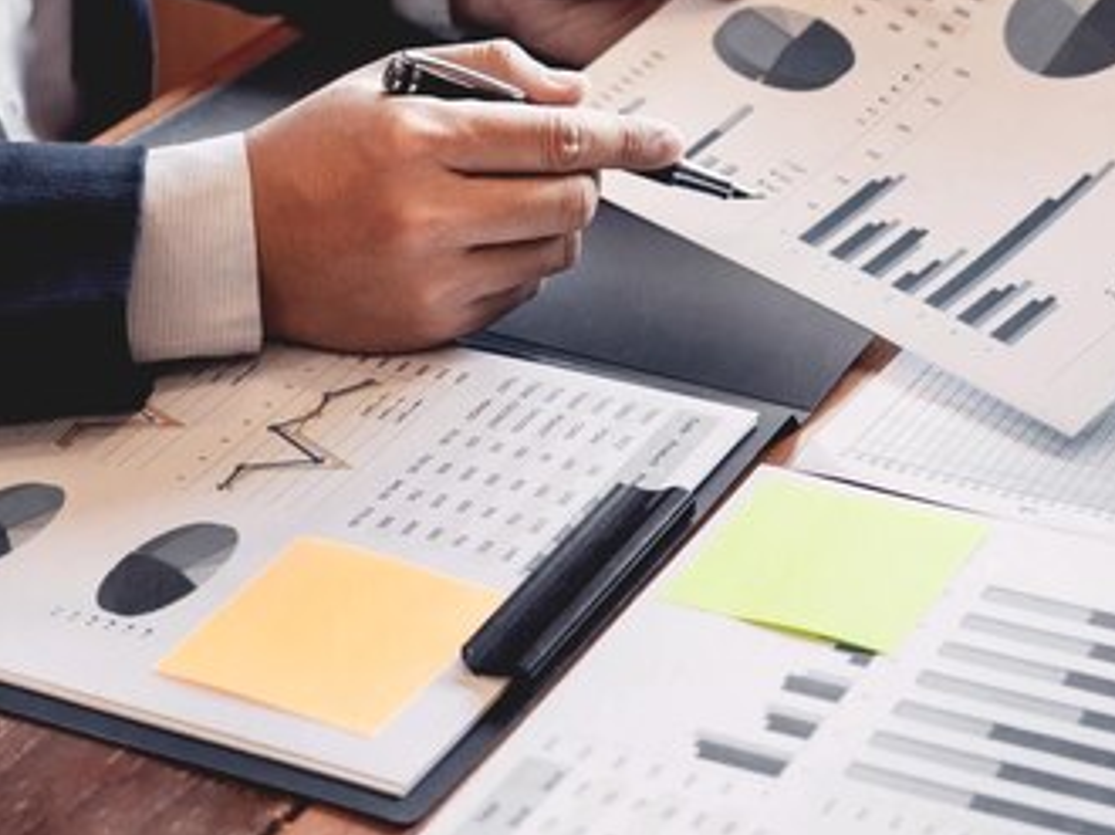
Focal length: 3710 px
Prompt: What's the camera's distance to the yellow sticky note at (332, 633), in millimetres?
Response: 987 mm

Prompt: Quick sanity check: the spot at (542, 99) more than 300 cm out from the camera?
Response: No

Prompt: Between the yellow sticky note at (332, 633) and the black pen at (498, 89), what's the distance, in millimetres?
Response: 219 mm

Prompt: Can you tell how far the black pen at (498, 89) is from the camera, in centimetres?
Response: 114.6 cm

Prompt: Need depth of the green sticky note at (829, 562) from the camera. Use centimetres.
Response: 101.6 cm

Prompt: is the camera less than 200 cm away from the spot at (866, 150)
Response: Yes

